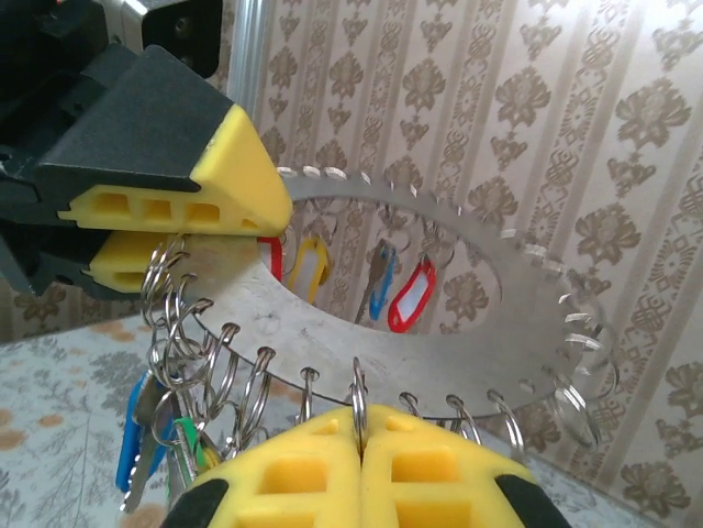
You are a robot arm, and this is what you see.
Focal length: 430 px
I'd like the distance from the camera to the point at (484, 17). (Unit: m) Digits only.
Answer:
0.549
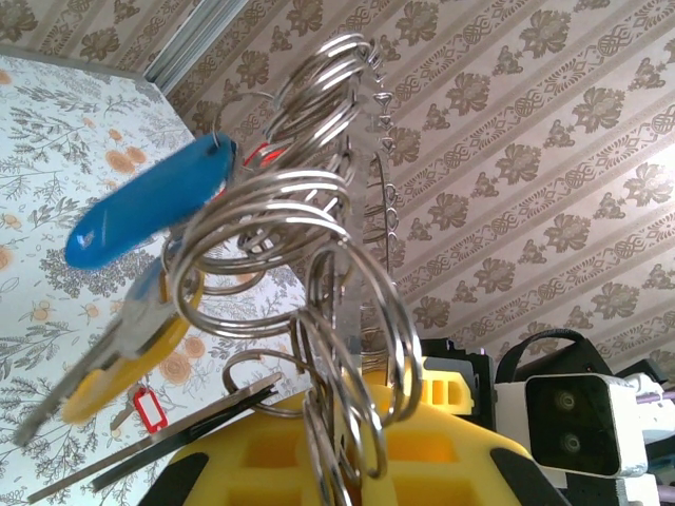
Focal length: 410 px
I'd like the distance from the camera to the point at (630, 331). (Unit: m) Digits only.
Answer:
0.686
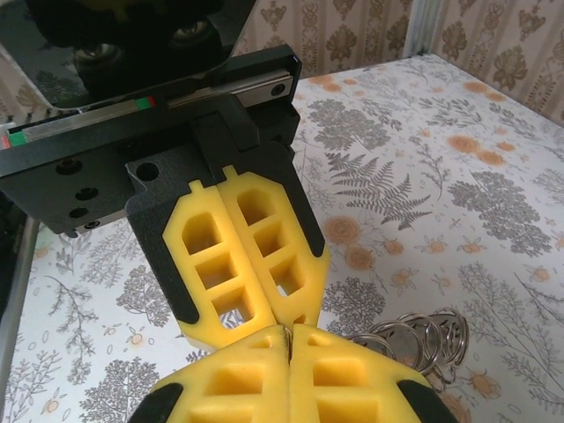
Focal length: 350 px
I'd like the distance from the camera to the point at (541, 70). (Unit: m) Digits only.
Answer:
0.535
